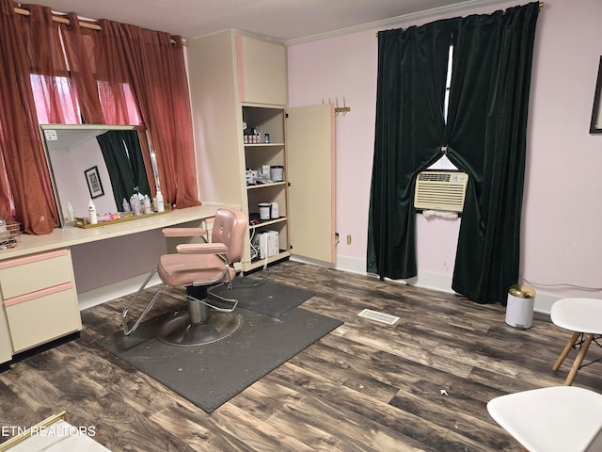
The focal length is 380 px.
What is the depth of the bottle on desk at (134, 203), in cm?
339.8
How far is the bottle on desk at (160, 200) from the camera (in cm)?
350.0
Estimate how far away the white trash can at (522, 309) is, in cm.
273.6
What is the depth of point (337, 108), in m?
3.777
